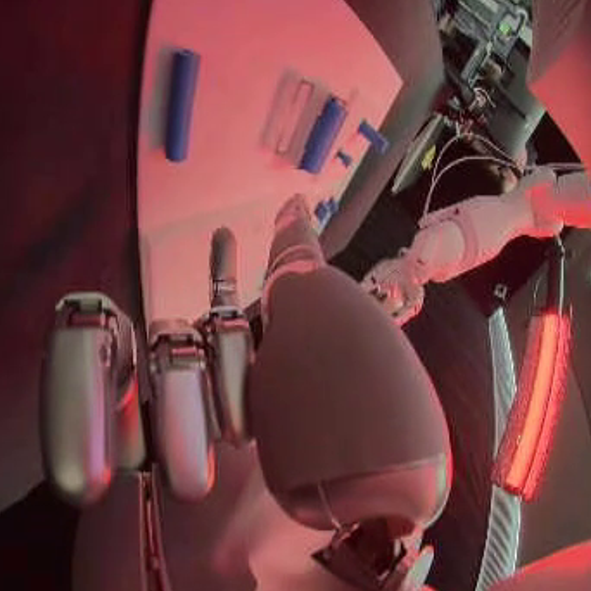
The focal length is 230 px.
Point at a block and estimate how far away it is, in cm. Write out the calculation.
Location: (318, 133)
Opposite edges: (307, 172), (339, 99)
Size in the image = √((339 - 307)² + (172 - 99)²) = 80 px
True size ≈ 6.4 cm
Distance = focal length × true size / size in the image = 230 × 6.4 / 80 = 18.4 cm
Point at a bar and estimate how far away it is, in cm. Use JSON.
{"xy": [180, 102], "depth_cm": 9.8}
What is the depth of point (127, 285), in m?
0.175
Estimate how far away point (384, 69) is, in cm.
22.7
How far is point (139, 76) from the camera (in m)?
0.087
